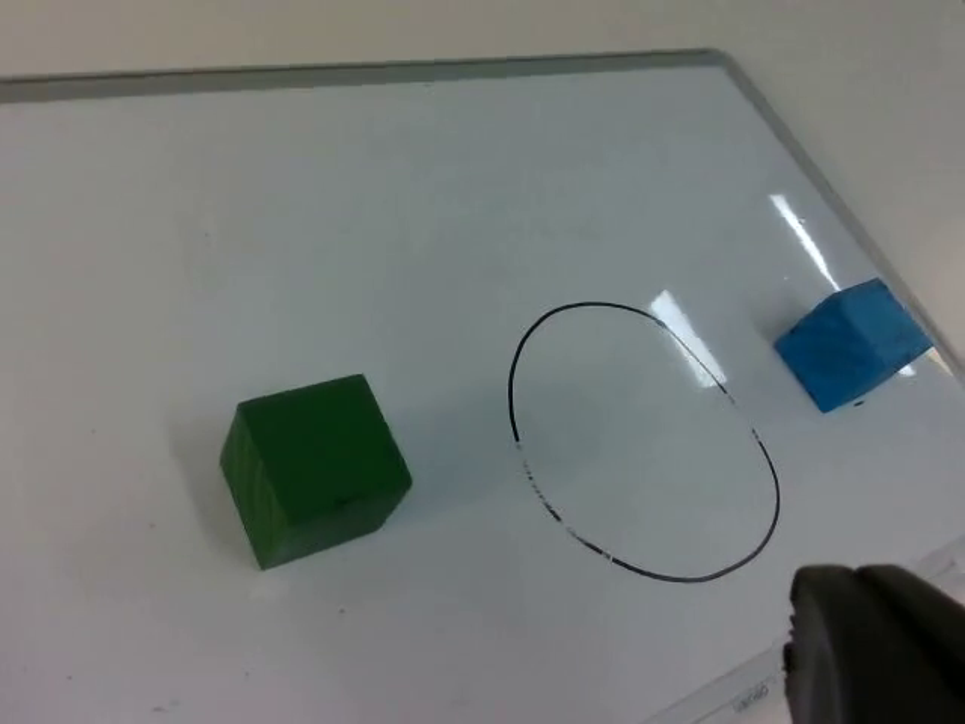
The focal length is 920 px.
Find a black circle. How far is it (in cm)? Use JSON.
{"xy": [578, 305], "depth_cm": 49.6}
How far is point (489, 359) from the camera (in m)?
0.45
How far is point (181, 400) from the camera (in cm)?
37.9
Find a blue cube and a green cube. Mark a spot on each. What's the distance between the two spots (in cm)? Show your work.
Blue cube: at (860, 335), depth ≈ 49.5 cm
Green cube: at (312, 466), depth ≈ 31.9 cm
Offset across the image ≈ 26.4 cm
Depth offset = 49.5 − 31.9 = 17.6 cm
Straight-line distance = √(offset across the image² + depth offset²) = √(26.4² + 17.6²) = 31.7 cm
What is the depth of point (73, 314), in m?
0.38
